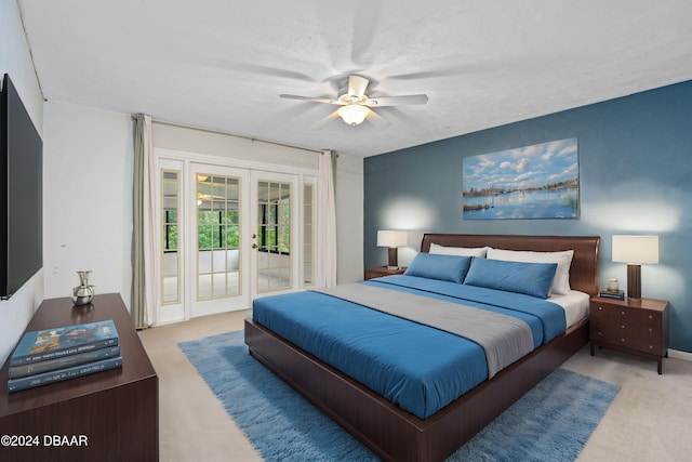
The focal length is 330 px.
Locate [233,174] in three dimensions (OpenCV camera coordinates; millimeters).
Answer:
(-1569, -781, 4590)

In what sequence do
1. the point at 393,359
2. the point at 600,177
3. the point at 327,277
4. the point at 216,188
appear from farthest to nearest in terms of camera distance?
the point at 327,277, the point at 216,188, the point at 600,177, the point at 393,359

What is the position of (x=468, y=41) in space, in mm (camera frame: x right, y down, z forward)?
(838, -1292, 2256)

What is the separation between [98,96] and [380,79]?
2749mm

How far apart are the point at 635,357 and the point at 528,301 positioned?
1.19 metres

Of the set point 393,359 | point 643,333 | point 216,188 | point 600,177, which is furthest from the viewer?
point 216,188

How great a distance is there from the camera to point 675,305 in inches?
118

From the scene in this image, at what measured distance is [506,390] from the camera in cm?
205

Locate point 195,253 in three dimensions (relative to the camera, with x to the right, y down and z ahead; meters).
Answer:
(-1.95, 0.29, 4.27)

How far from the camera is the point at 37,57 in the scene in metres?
2.50

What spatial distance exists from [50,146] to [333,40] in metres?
3.13

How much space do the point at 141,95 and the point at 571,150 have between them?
4452 millimetres

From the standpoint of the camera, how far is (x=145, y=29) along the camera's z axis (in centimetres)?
214

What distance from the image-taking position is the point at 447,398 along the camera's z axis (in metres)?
1.66

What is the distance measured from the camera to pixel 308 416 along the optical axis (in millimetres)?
2113

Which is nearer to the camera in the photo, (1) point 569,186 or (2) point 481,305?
(2) point 481,305

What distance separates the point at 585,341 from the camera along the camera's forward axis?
3.15 metres

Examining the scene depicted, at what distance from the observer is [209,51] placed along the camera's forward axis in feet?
7.86

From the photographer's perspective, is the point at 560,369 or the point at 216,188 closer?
the point at 560,369

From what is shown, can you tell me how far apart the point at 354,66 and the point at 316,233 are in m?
3.18

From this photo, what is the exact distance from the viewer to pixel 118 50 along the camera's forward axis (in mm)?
2385

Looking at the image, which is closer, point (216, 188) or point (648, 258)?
point (648, 258)

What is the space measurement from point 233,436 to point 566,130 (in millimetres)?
4180
